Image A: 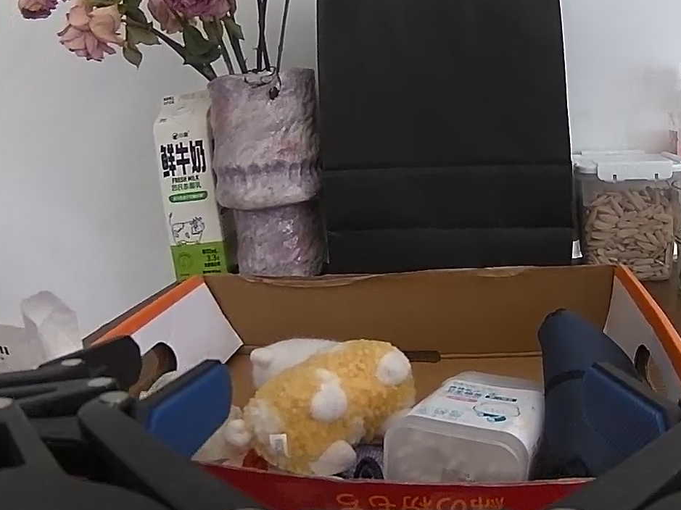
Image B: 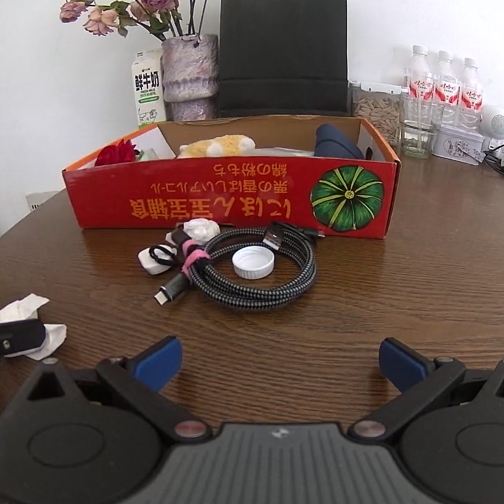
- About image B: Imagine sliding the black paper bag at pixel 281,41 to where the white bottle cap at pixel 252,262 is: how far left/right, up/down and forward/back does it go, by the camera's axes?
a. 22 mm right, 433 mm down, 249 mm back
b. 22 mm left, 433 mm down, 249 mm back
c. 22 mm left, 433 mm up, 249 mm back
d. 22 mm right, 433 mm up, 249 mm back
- b.
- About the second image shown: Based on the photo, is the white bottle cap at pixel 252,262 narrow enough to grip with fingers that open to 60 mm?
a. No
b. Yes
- b.
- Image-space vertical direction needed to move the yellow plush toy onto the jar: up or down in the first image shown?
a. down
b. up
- b.
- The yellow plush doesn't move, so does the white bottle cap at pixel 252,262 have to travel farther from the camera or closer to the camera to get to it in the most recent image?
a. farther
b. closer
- a.
